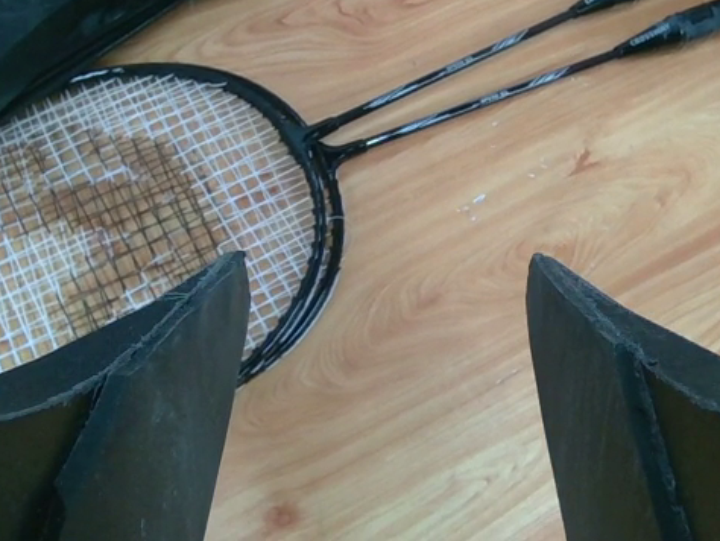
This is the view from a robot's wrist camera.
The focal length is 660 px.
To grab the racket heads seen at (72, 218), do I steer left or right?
Left
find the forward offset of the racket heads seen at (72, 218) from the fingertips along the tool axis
~12.0 cm
